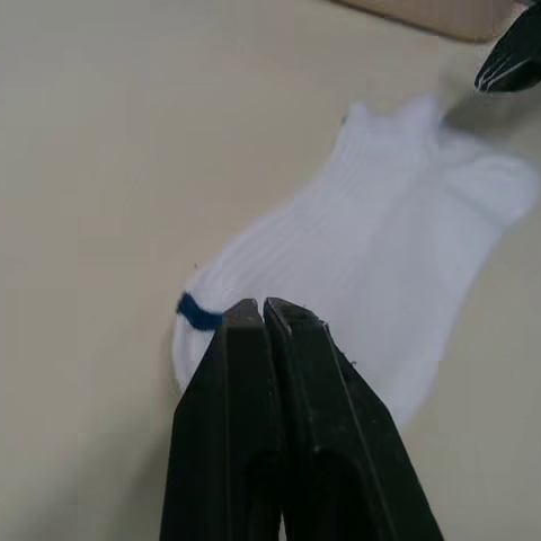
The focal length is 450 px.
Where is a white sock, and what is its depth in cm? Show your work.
Position in the image: (381, 247)
Edges: (263, 218), (453, 324)
Size in pixels = sqrt((453 - 263)^2 + (324 - 218)^2) = 218 px
True size ≈ 7.9 cm
Depth = focal length * true size / size in pixels = 450 * 7.9 / 218 = 16.3 cm
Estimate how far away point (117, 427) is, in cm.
12.4
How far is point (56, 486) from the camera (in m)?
0.113
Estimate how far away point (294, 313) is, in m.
0.083
